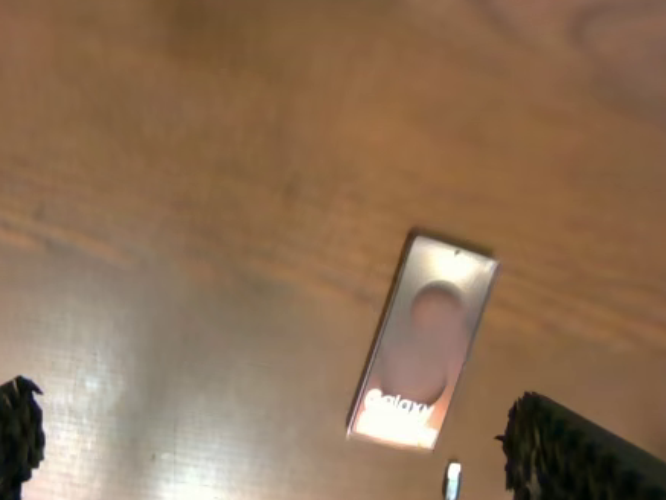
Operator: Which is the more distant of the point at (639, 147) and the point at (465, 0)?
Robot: the point at (639, 147)
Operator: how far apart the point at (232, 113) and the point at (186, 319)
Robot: 14.8 centimetres
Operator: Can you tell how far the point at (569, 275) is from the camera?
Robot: 44.0 centimetres
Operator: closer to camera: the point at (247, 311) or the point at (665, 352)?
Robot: the point at (247, 311)
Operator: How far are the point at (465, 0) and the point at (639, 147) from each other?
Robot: 19.8 centimetres
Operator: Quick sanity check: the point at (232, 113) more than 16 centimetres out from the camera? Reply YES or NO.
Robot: YES
